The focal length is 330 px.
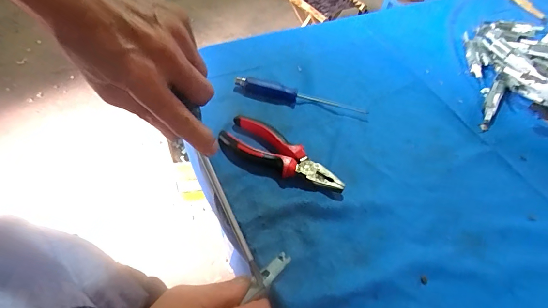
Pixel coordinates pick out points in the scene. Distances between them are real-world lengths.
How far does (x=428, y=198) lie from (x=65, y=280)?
382mm

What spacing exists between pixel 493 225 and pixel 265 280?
0.265 metres

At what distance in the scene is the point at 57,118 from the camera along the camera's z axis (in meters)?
1.290

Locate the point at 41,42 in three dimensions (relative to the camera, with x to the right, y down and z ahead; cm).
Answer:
(-103.9, -49.9, 148.9)

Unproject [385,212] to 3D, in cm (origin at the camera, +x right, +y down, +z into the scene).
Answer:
(12.4, 6.5, 36.9)

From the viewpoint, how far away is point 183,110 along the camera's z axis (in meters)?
0.260

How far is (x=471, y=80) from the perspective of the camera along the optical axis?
0.547 m

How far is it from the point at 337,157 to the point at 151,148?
0.946 metres

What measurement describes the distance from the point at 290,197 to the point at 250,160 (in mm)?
67

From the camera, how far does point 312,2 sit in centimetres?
141.0

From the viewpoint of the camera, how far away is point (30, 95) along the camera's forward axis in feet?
4.344

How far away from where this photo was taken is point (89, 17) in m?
0.231

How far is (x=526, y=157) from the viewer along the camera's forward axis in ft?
1.452

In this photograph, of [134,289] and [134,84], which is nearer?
[134,84]

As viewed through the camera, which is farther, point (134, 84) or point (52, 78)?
point (52, 78)

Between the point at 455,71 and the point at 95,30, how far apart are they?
541 mm

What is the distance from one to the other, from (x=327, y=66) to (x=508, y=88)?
286mm

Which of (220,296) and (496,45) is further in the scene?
(496,45)

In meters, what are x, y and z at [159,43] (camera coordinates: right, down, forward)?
(-0.081, -0.079, 0.237)

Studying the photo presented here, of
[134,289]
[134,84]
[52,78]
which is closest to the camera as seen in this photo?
[134,84]

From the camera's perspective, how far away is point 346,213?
36.4cm

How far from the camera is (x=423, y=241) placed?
0.353m

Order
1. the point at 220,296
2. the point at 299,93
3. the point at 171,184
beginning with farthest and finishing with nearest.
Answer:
the point at 171,184 > the point at 299,93 > the point at 220,296
